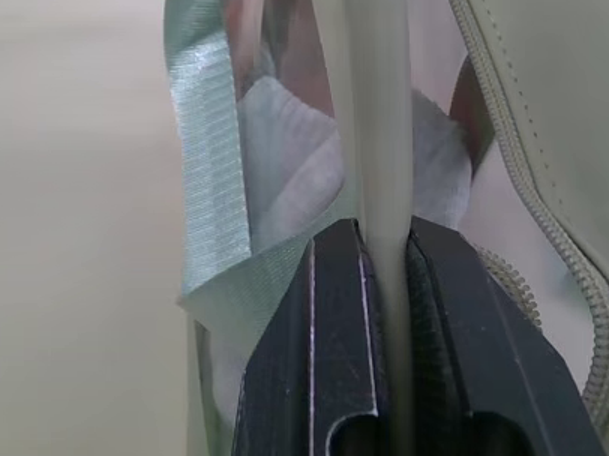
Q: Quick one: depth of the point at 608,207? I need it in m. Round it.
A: 0.09 m
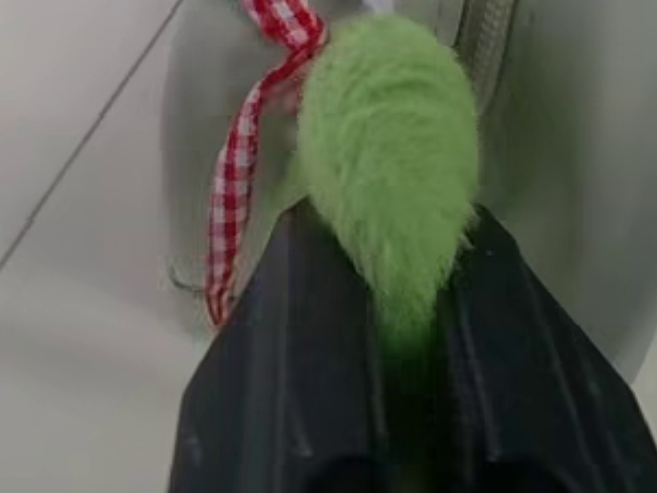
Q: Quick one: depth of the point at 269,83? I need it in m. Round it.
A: 0.10 m
